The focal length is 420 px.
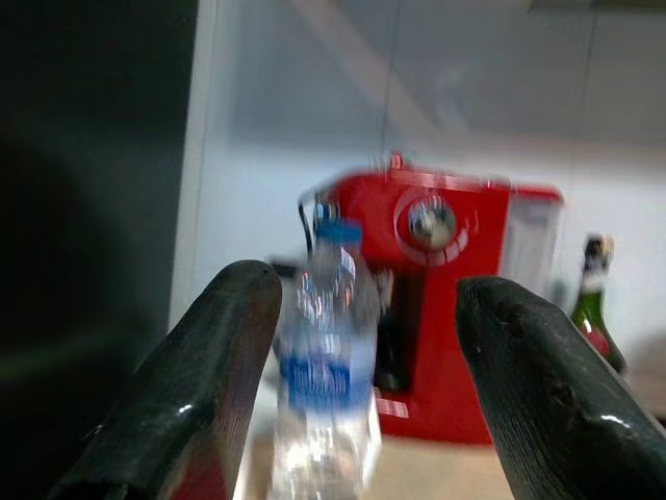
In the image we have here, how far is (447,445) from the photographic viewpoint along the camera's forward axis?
429mm

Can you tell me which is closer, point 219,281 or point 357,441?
point 219,281

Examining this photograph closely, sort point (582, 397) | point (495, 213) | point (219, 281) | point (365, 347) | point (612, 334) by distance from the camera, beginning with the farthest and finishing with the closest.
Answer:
point (612, 334), point (495, 213), point (365, 347), point (219, 281), point (582, 397)

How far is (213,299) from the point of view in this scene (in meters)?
0.075

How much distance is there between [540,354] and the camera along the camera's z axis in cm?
6.5

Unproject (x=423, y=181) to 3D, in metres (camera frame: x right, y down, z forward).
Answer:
(0.091, -0.062, 0.425)

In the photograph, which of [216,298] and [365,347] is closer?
[216,298]

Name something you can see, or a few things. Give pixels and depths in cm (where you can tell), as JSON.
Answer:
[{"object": "green wine bottle", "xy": [595, 302], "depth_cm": 54.5}, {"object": "water bottle", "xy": [324, 384]}]

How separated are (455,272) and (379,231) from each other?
8.7cm

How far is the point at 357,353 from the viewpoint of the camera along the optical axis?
258 millimetres

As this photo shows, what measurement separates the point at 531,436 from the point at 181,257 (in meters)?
0.669

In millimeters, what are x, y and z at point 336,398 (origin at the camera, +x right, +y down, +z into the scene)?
(2, 94, 253)

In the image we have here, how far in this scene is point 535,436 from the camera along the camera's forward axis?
6.5 cm

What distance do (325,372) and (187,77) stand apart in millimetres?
568

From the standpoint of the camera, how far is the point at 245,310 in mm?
73

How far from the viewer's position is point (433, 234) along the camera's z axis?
0.421 m

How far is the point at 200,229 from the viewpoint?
694 millimetres

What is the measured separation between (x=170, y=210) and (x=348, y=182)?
0.984 ft
